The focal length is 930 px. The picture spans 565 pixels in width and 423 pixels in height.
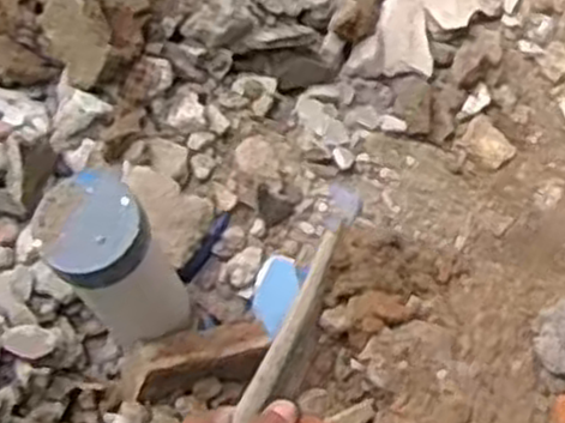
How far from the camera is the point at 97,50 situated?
1.35 meters

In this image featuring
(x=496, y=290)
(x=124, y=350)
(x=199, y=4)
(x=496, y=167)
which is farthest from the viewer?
(x=496, y=167)

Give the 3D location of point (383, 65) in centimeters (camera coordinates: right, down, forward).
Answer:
(17.5, -25.4, 161.2)

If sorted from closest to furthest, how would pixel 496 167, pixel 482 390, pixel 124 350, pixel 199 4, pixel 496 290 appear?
pixel 482 390 → pixel 496 290 → pixel 124 350 → pixel 199 4 → pixel 496 167

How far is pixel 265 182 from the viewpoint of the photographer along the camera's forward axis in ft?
4.74

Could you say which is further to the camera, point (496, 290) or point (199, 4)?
point (199, 4)

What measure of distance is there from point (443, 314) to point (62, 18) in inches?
34.59

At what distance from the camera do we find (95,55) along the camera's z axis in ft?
4.46

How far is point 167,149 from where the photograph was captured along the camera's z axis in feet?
4.61

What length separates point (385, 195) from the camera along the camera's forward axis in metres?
1.53

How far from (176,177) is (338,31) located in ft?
1.34

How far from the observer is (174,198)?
4.442 ft

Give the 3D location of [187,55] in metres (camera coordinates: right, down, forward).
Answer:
(-0.148, -0.244, 1.468)

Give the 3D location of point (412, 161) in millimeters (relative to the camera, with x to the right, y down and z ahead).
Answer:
(221, -86, 1587)

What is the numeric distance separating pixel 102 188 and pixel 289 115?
0.56 metres

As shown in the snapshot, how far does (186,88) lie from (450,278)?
83.4cm

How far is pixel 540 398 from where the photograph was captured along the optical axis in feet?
1.99

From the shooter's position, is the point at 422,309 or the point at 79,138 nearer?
the point at 422,309

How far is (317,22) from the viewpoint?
1585 mm

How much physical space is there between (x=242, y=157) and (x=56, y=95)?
11.54 inches

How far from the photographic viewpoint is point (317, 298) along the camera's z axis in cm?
68.5

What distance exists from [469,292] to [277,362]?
15.7 cm

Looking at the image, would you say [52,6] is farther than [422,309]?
Yes
